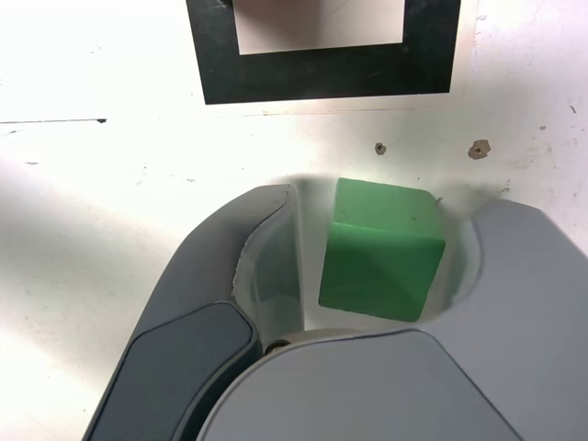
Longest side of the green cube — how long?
5.4 cm

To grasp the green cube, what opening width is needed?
3.8 cm

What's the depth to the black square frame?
13.1 cm

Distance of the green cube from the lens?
12.0 cm

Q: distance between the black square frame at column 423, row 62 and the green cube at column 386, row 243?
6.9 cm

